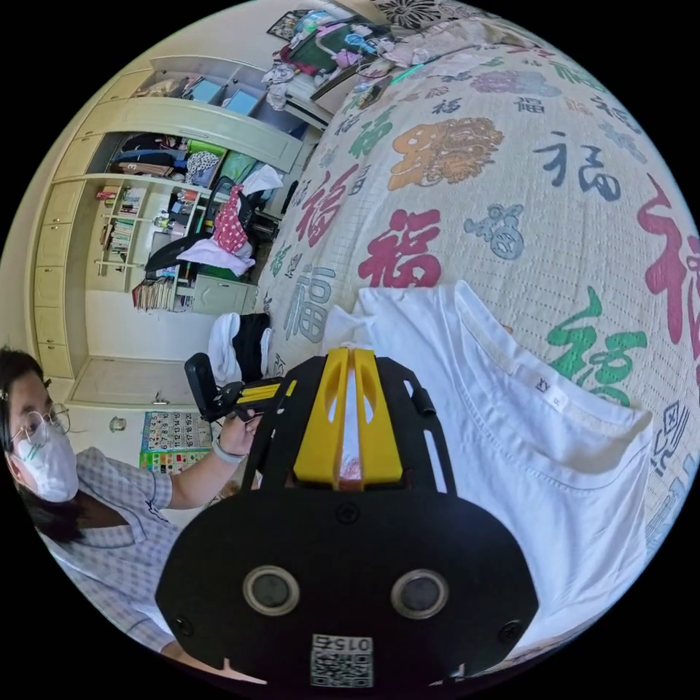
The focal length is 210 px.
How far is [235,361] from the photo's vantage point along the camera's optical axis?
46.8cm

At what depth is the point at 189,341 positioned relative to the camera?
2328 millimetres

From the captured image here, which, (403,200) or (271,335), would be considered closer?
(403,200)

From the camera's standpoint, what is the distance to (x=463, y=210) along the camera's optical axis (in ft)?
0.537

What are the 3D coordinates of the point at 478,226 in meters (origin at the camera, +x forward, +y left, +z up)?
(0.154, -0.129, 0.127)

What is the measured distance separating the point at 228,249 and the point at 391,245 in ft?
3.228

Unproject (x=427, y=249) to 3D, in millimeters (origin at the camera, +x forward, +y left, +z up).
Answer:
(198, -88, 116)

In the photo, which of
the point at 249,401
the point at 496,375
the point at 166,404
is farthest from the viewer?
the point at 166,404

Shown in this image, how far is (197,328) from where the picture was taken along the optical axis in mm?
2324

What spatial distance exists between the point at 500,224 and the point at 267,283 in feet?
2.046

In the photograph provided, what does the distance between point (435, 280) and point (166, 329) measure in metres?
3.070

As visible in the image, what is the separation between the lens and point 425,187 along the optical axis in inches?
7.71

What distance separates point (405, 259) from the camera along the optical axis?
0.219 metres

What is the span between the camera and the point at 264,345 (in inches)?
19.61

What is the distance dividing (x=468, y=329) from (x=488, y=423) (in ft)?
0.273

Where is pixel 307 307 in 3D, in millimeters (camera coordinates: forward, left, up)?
(366, 73, 89)

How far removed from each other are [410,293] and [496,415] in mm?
147

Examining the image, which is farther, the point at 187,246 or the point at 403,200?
the point at 187,246

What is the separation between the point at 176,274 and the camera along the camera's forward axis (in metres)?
1.534

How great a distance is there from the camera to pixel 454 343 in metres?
0.174

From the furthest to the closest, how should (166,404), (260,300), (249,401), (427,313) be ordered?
1. (166,404)
2. (260,300)
3. (249,401)
4. (427,313)

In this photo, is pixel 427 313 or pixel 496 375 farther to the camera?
pixel 427 313

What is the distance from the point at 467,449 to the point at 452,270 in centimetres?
16.9
